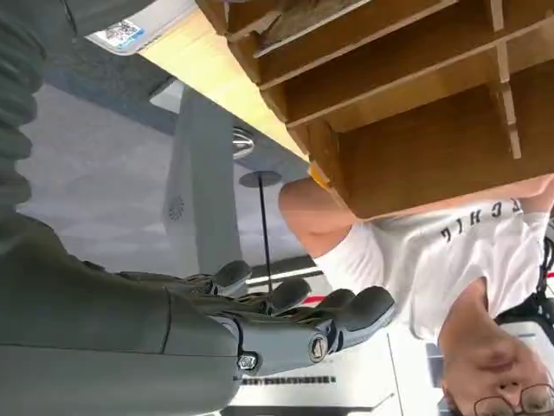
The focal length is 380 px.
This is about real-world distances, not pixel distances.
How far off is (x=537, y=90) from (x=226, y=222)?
1.226 metres

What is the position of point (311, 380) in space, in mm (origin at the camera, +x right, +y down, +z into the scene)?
(443, 2247, 4833)

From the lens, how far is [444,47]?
16.0 cm

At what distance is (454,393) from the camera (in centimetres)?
64.7

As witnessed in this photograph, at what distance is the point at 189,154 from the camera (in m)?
1.352

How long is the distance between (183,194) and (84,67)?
23.33 inches

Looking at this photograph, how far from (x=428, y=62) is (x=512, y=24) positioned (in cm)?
3.3

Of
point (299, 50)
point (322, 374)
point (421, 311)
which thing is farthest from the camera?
point (322, 374)

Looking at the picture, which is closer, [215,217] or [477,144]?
[477,144]

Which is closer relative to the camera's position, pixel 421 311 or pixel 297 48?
pixel 297 48

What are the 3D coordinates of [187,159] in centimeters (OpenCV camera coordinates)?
(-32.5, -17.7, 136.1)

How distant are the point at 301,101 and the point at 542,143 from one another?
0.132m

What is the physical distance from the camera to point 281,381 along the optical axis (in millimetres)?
5039

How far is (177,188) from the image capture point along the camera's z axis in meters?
1.381

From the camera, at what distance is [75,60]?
132.4 centimetres

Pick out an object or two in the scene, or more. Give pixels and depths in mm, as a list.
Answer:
- box [431,103]: 233 mm

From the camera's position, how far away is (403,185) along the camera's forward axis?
231mm

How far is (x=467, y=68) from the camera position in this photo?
0.690ft
